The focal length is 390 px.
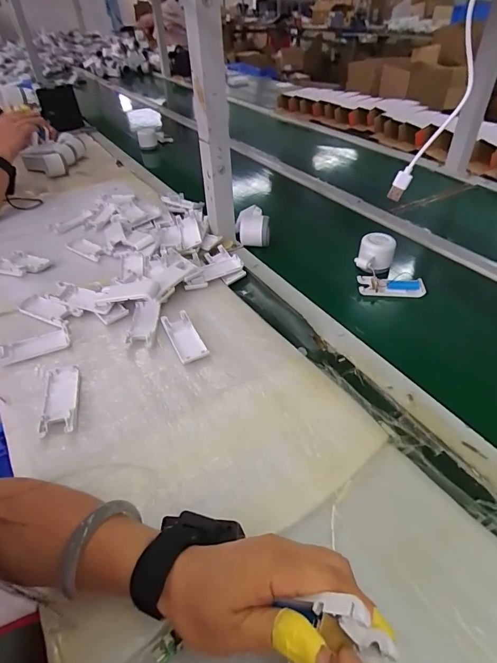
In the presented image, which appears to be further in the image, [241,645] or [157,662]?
[157,662]

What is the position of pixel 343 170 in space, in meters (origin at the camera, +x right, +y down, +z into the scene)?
(0.345, -0.582, 1.403)

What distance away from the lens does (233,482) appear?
1.245 feet

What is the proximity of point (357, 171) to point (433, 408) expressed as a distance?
1.132 metres

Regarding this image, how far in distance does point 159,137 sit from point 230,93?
2.789 ft

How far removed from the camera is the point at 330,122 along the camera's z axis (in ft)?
4.612

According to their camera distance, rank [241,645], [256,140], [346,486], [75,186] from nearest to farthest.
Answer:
1. [241,645]
2. [346,486]
3. [75,186]
4. [256,140]

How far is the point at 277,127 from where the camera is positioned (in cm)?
149.2

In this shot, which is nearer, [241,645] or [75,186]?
[241,645]

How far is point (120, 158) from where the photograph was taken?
1174mm

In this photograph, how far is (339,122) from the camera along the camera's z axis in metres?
1.408

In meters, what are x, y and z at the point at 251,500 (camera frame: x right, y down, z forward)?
(0.003, 0.161, 0.369)

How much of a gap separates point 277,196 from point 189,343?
806 millimetres

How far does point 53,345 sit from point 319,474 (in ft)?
1.299

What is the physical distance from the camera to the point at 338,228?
123.1cm

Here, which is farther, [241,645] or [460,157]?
[460,157]

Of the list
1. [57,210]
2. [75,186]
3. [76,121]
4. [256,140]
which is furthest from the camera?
[256,140]

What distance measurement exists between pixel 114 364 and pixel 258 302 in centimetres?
22.9

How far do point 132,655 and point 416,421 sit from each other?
1.142ft

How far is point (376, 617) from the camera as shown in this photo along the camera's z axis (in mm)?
223

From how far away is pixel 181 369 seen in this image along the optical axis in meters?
0.516

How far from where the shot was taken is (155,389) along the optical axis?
1.622ft

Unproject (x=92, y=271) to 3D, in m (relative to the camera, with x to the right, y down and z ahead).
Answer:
(-0.284, -0.109, 0.707)
